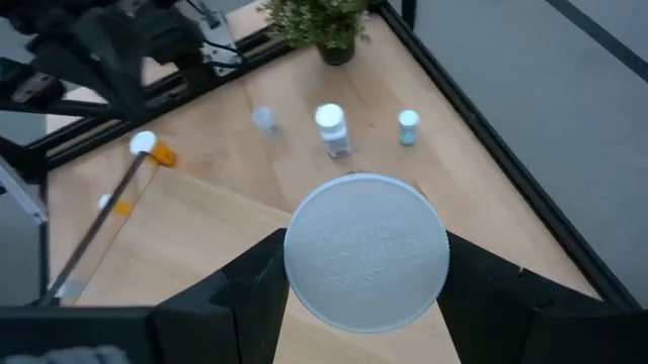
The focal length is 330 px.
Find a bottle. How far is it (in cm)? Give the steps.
Position in the image: (329, 114)
Opposite edges: (320, 133), (346, 128)
Size in the image = sqrt((346 - 320)^2 + (133 - 128)^2) = 26 px
Actual size ≈ 3.7 cm
Distance = focal length * actual size / size in the image = 330 * 3.7 / 26 = 47.0 cm
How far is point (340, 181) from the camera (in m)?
0.09
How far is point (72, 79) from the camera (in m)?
0.26
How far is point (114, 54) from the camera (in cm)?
25.3
